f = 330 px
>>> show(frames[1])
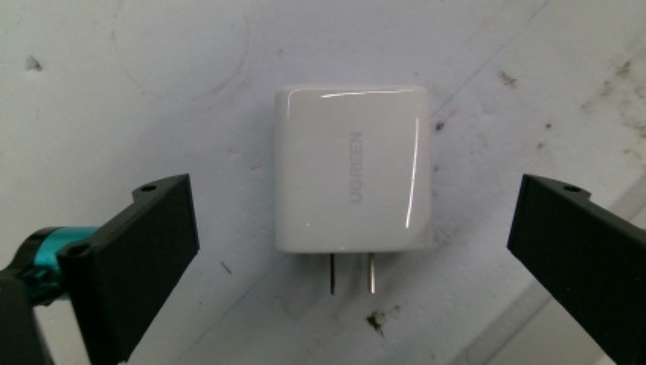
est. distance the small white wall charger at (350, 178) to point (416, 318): 6.2 cm
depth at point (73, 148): 11.8 cm
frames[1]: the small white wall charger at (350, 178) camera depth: 9.9 cm
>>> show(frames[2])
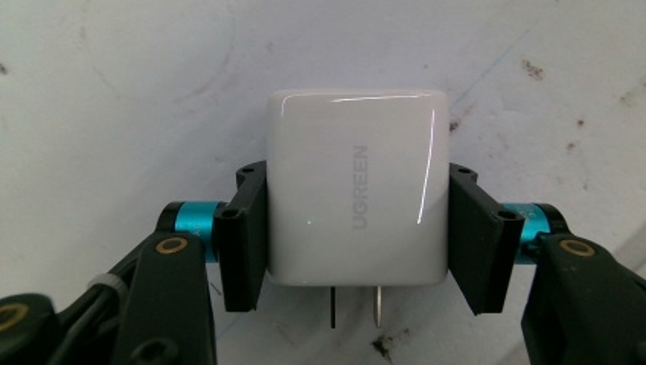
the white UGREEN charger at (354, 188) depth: 7.2 cm
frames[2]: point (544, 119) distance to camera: 10.8 cm
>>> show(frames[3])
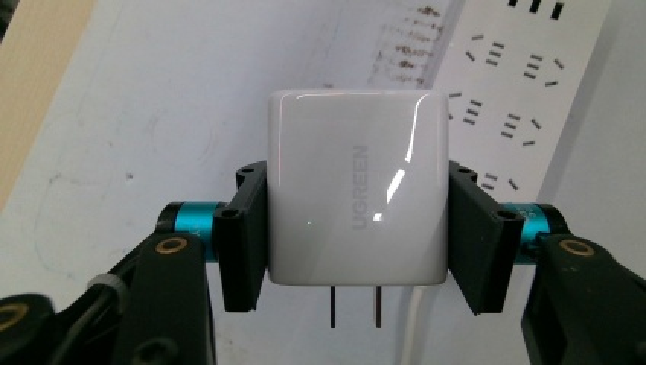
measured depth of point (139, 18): 27.3 cm
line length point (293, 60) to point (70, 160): 20.0 cm
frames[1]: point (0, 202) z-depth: 11.7 cm
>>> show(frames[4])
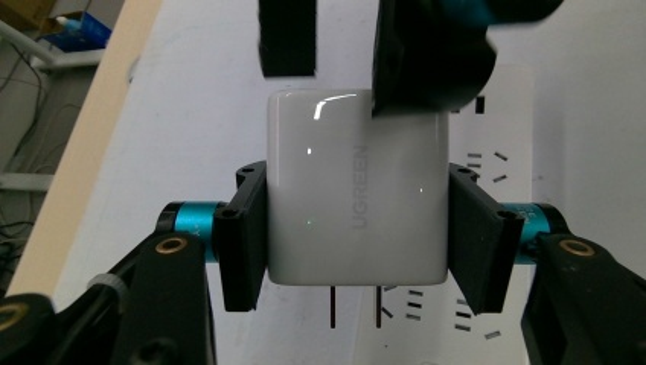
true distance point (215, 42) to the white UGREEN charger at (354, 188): 31.7 cm
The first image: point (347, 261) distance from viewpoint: 12.1 cm
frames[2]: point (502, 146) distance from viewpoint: 10.8 cm
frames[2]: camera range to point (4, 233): 10.8 cm
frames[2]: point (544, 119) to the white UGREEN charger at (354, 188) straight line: 7.8 cm
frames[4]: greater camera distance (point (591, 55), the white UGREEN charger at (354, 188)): point (591, 55)
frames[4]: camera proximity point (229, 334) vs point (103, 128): point (229, 334)
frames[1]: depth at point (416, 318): 12.2 cm
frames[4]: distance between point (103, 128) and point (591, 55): 45.5 cm
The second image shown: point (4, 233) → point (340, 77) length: 12.2 cm
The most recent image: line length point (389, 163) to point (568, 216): 18.3 cm
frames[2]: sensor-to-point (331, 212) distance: 7.2 cm
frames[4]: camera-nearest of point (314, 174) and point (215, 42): point (314, 174)
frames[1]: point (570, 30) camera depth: 12.5 cm
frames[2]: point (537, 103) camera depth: 10.8 cm
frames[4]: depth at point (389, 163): 7.6 cm
